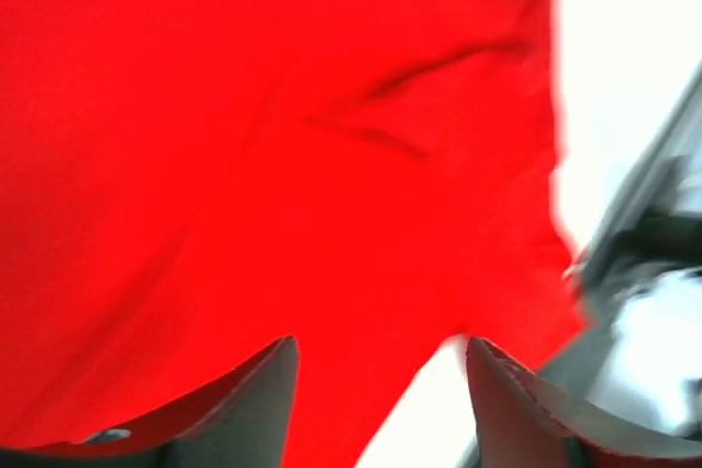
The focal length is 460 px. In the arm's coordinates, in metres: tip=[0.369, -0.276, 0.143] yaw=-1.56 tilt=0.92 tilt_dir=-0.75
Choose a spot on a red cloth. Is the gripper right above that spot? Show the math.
Red cloth: at (236, 173)
Where the gripper would land: (224, 279)
Error right in the picture ≈ 0.010 m
Error up in the picture ≈ 0.051 m
Picture right, in the arm's axes = (cos(yaw), sin(yaw)) = (cos(-1.56), sin(-1.56)) = (0.011, -1.000)
Picture up, in the arm's axes = (-sin(yaw), cos(yaw)) = (1.000, 0.011)
Move = error right × picture right + error up × picture up = 0.010 × (0.011, -1.000) + 0.051 × (1.000, 0.011) = (0.051, -0.009) m
Goal = tip + move = (0.369, -0.276) + (0.051, -0.009) = (0.420, -0.285) m
Distance to move = √(0.051² + (-0.009)²) = 0.052 m
Lined up (within 0.02 m)? 0.052 ≥ 0.02, so no
